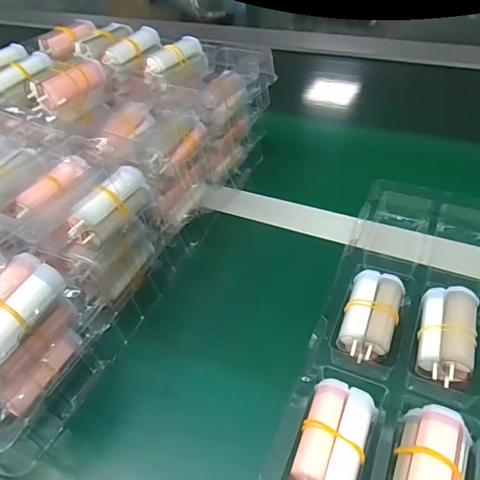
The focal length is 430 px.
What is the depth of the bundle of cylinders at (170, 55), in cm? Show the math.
Edges: (145, 68), (200, 42)
Physical span ≈ 5.8 cm
Span in the image = sqrt((200 - 145)^2 + (68 - 42)^2) = 61 px
Depth = focal length * physical span / span in the image = 430 * 5.8 / 61 = 40.9 cm
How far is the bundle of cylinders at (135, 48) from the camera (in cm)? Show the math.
Edges: (105, 65), (156, 30)
Physical span ≈ 6.2 cm
Span in the image = sqrt((156 - 105)^2 + (65 - 30)^2) = 62 px
Depth = focal length * physical span / span in the image = 430 * 6.2 / 62 = 43.0 cm
